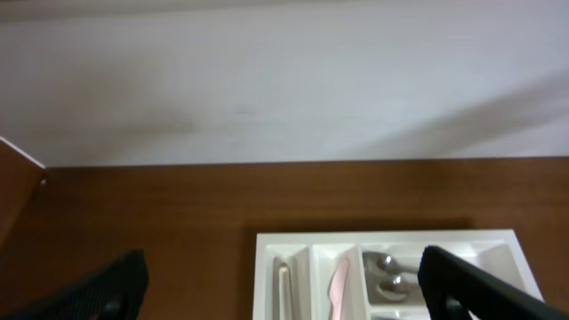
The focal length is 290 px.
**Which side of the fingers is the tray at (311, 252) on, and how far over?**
Right: 0.045 m.

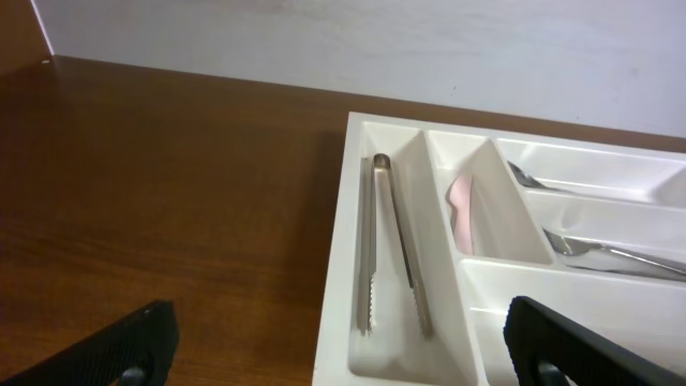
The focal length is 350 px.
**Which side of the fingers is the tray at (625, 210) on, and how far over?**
Right: 0.274 m.

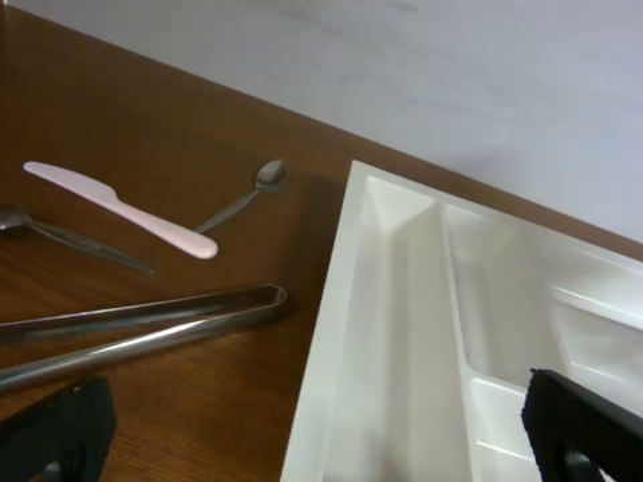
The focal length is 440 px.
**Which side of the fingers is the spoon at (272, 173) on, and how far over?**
Left: 0.054 m.

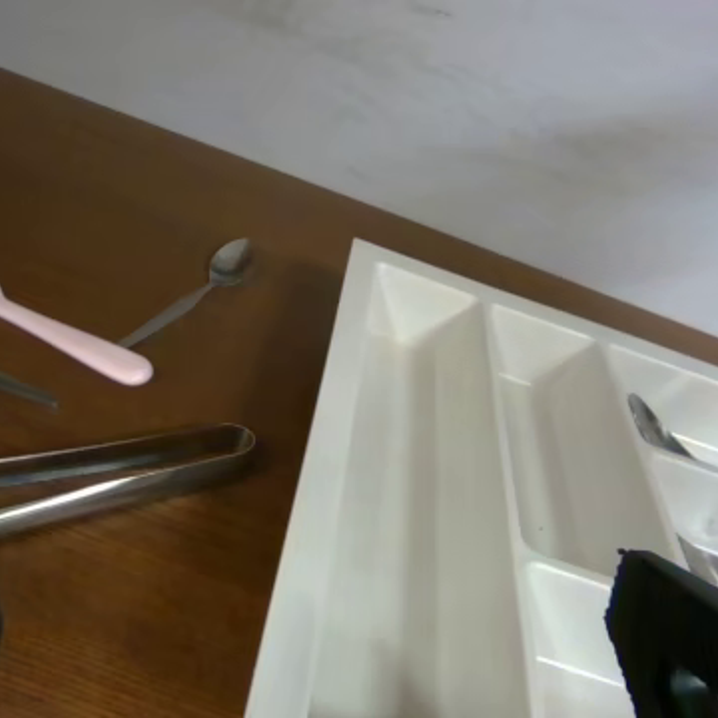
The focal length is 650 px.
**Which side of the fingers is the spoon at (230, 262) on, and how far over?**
Left: 0.056 m.

